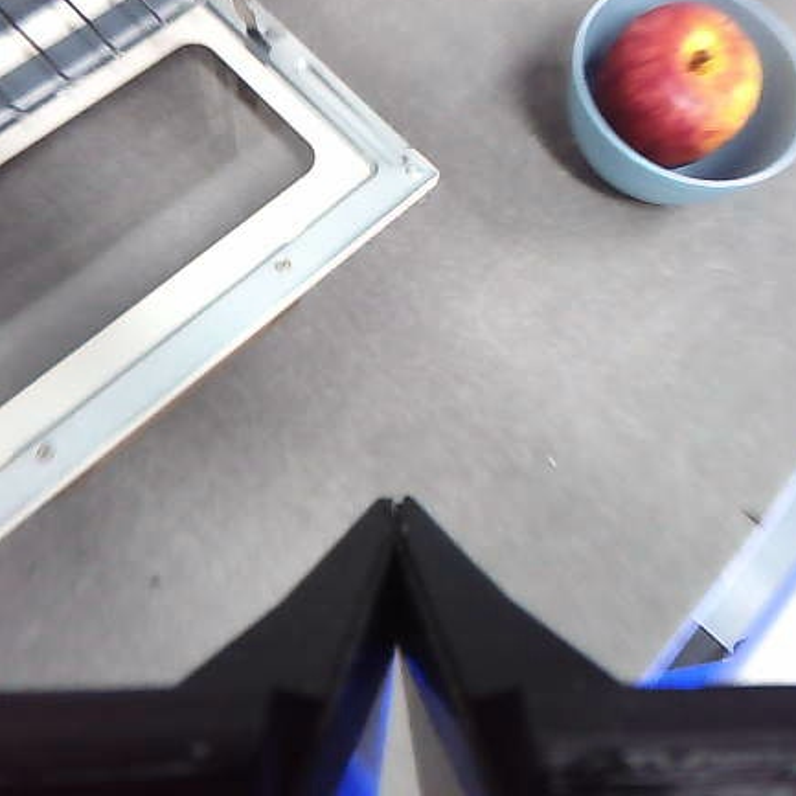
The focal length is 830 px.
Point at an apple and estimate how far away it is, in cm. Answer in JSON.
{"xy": [677, 87], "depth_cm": 38.8}
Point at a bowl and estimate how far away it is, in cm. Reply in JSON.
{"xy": [778, 129], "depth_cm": 41.1}
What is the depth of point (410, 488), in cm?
37.9
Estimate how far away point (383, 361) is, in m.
0.397
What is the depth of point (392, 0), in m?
0.463
